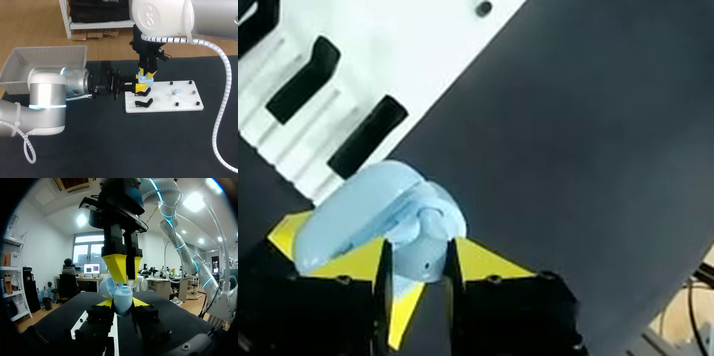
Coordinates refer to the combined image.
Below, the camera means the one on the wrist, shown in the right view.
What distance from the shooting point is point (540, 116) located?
1.021ft

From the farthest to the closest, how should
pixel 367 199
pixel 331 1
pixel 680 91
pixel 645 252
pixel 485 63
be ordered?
pixel 645 252 → pixel 680 91 → pixel 485 63 → pixel 331 1 → pixel 367 199

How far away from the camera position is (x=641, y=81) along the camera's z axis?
1.068 ft

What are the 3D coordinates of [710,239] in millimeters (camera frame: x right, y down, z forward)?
(267, 82, 383)

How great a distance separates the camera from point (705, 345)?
46.5 centimetres

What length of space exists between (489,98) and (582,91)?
0.082 metres

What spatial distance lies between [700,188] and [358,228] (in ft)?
1.213

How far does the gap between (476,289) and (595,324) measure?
326 millimetres

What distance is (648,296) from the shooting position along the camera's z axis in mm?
376

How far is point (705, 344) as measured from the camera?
46.8 cm

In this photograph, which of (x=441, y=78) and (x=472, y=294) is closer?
(x=472, y=294)

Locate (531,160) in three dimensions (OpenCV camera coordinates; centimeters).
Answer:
(4.5, -1.4, 31.7)

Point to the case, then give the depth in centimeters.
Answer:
(384,215), 11.3 centimeters

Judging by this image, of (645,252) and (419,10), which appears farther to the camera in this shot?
(645,252)

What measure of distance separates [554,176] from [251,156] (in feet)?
0.811

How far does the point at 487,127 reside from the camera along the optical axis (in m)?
0.304

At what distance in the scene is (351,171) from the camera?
0.263 metres

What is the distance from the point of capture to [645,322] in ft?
1.258
